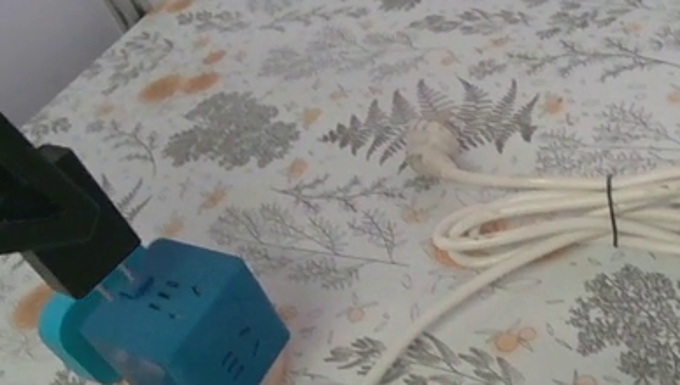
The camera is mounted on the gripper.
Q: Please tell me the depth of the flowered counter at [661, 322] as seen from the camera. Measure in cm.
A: around 34.3 cm
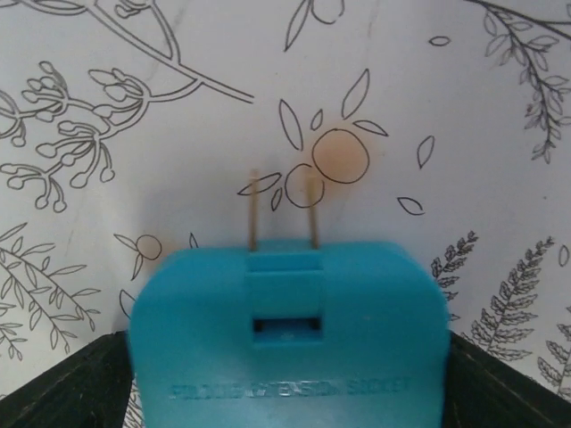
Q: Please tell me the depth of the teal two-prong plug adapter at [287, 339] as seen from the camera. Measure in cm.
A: around 7.8 cm
